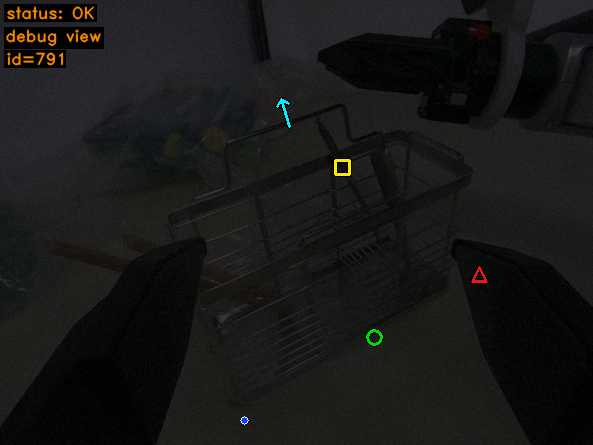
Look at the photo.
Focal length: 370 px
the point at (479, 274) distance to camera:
0.09 meters
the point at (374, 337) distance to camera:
0.31 meters
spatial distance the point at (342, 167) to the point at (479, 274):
0.19 meters
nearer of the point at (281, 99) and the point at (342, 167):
The point at (342, 167)
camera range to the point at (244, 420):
0.27 meters
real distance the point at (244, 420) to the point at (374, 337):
0.12 meters
